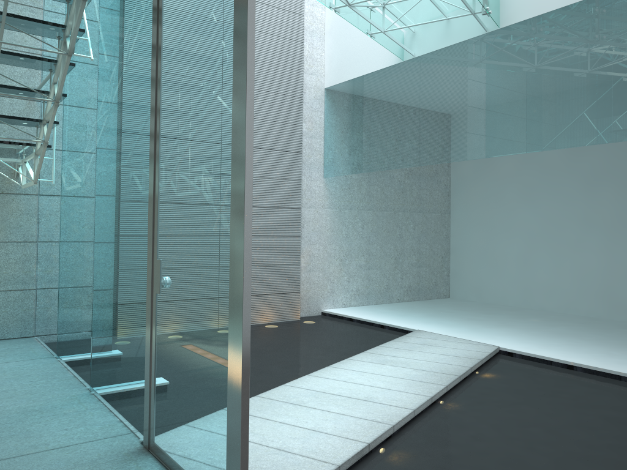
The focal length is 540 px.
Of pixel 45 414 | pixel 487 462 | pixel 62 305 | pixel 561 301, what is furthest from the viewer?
pixel 561 301

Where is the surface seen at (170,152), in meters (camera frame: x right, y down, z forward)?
(-0.57, -0.26, 2.18)

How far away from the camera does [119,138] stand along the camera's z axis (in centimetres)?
277

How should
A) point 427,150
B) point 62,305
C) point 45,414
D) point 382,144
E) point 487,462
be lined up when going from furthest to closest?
point 382,144
point 427,150
point 62,305
point 45,414
point 487,462

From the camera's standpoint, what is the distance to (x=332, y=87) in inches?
251

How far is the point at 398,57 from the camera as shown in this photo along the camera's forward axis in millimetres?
5507

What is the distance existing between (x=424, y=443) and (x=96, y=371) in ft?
5.88

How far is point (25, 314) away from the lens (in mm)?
4585

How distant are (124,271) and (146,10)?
123 cm

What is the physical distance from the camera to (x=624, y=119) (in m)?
3.72

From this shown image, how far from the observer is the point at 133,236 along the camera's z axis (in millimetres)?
2549

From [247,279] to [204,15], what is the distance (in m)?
0.98

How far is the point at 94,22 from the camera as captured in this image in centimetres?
324

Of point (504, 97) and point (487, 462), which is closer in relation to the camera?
point (487, 462)

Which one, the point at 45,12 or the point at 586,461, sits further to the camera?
the point at 45,12

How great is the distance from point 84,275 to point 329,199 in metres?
3.66

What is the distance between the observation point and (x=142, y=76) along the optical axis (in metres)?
2.50

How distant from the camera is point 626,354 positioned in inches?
167

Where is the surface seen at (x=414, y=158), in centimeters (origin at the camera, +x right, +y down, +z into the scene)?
(99, -56, 529)

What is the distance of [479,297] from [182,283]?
19.9 feet

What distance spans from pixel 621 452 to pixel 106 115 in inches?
120

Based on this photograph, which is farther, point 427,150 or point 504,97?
point 427,150

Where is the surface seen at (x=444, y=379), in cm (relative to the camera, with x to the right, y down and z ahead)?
(83, 104, 345)
